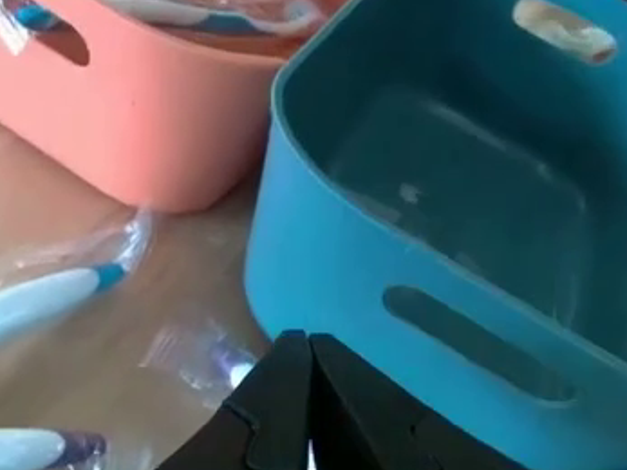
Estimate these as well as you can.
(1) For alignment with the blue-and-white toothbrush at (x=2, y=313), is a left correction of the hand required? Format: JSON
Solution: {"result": true}
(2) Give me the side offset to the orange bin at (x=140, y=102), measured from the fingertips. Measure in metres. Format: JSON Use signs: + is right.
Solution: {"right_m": -0.041}
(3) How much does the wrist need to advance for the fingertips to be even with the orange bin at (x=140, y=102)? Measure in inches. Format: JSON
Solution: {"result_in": 2.9}
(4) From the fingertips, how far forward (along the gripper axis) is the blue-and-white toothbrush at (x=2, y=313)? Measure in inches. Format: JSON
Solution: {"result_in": 2.1}
